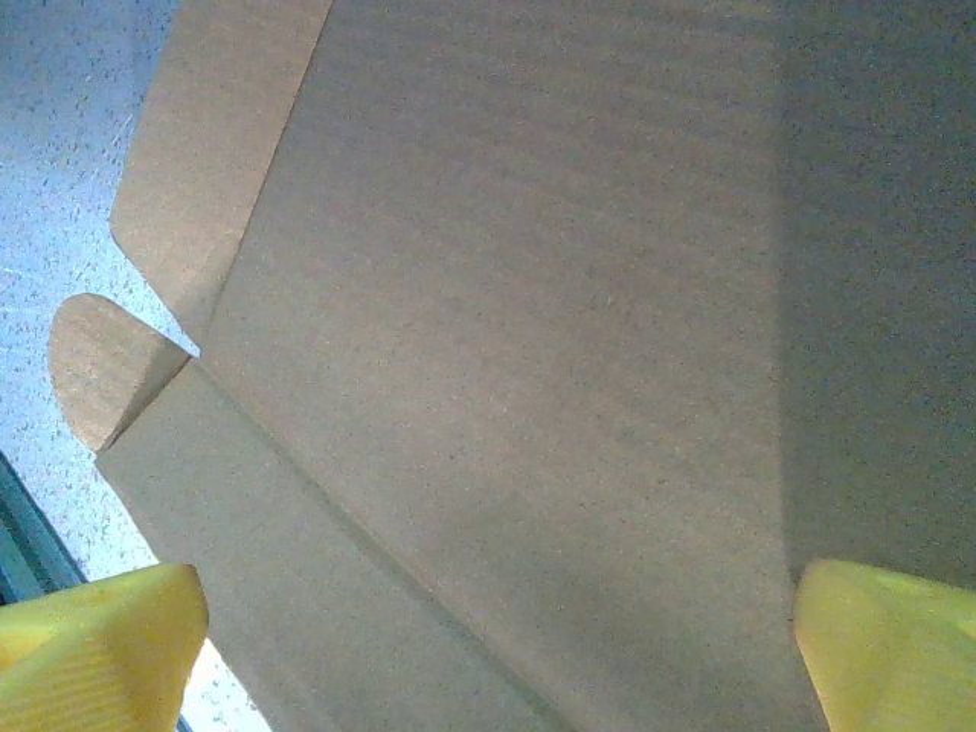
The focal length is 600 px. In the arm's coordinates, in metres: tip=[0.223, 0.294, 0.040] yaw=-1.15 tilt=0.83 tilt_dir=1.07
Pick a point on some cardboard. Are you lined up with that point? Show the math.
Cardboard: pixel (504, 372)
Spot straight below the gripper: (581, 568)
Error right in the picture: about -0.016 m
Error up in the picture: about 0.040 m
Picture right, in the arm's axes = (cos(yaw), sin(yaw)) = (cos(-1.15), sin(-1.15)) = (0.408, -0.913)
Picture up, in the arm's axes = (-sin(yaw), cos(yaw)) = (0.913, 0.408)
Move = error right * picture right + error up * picture up = -0.016 * (0.408, -0.913) + 0.040 * (0.913, 0.408) = (0.030, 0.031) m
Target = tip + move = (0.223, 0.294) + (0.030, 0.031) = (0.253, 0.325) m
Distance to move = sqrt(0.030^2 + 0.031^2) = 0.043 m
Lined up (within 0.02 m)? 0.043 >= 0.02, so no
